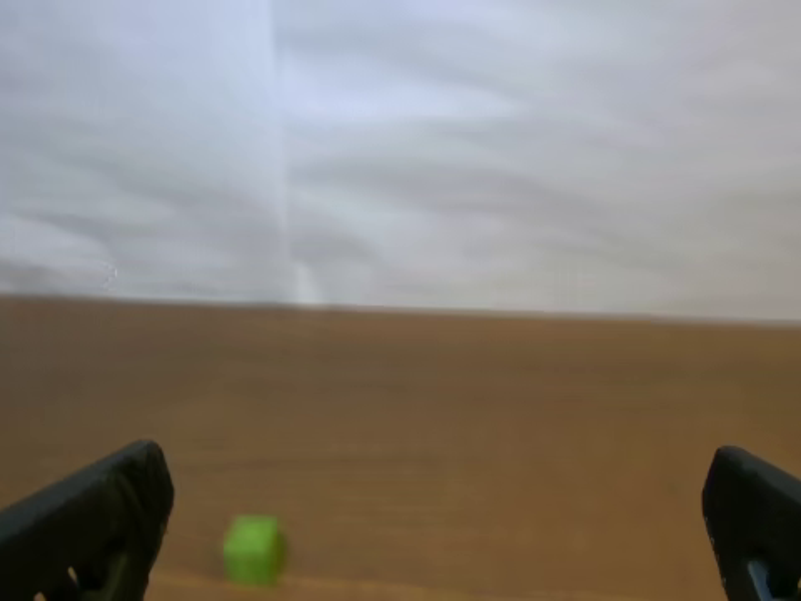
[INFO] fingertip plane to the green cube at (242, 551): 4 inches
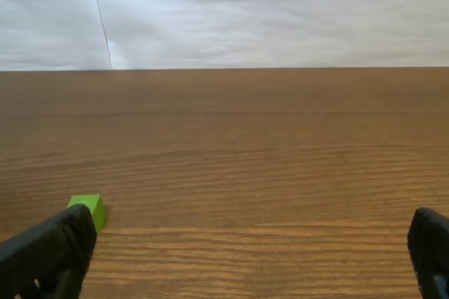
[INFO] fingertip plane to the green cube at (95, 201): 5 inches
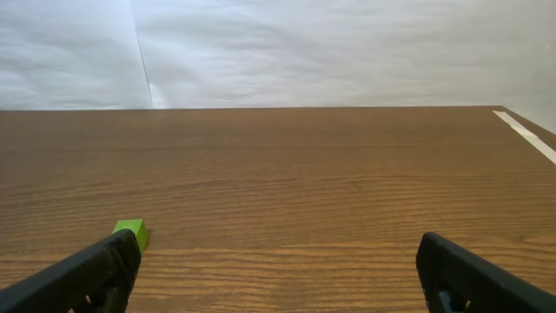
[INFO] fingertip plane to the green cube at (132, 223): 5 inches
